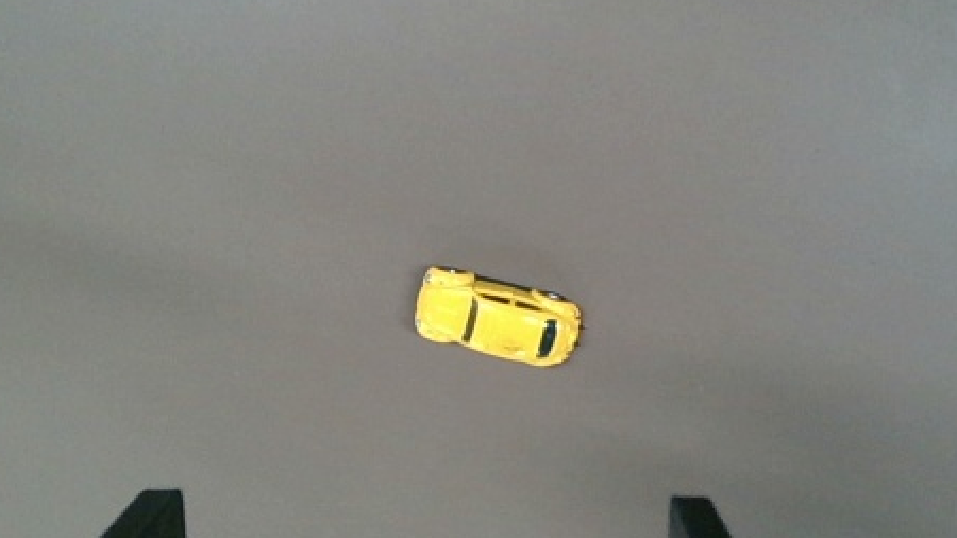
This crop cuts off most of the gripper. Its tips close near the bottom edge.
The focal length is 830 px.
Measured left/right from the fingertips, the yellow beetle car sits 13 millimetres right.
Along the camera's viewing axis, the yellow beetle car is 511 millimetres out.
